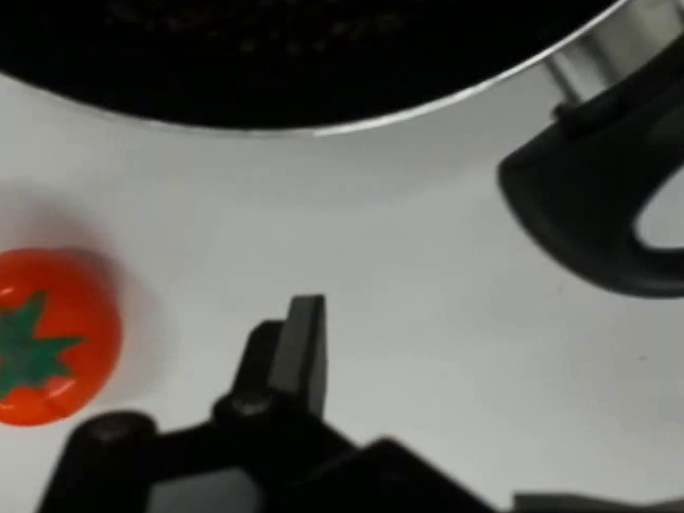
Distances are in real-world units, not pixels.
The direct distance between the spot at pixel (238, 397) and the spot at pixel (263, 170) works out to 178 mm.
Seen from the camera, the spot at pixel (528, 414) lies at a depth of 332 mm.
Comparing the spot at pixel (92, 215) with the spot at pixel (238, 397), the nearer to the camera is the spot at pixel (238, 397).
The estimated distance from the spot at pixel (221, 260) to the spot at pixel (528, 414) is 146 mm.
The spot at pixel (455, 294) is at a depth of 308 mm.
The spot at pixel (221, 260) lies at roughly 299 mm from the camera.
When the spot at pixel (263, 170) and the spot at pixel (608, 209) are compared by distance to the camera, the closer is the spot at pixel (608, 209).
